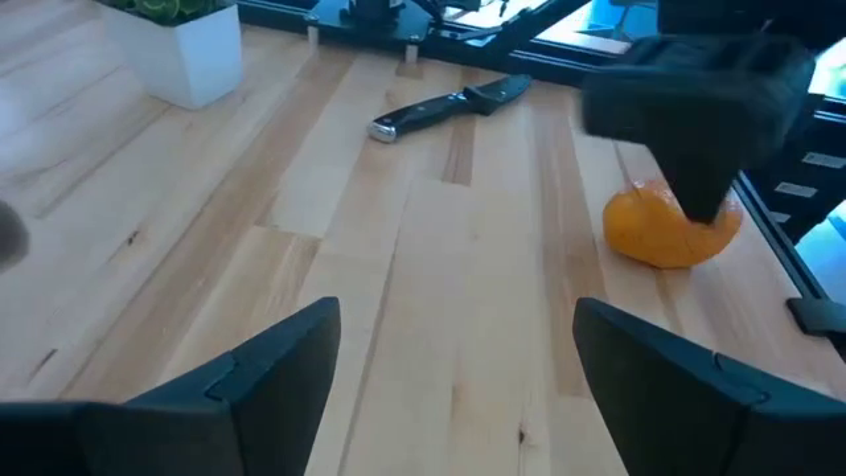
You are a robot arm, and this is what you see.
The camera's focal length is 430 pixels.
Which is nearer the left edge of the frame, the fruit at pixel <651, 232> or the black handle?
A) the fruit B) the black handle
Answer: B
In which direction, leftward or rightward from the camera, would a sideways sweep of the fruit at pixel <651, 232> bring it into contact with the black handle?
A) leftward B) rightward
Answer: A
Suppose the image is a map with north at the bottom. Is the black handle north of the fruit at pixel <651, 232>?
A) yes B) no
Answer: B
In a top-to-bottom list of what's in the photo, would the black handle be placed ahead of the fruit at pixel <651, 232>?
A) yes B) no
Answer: A
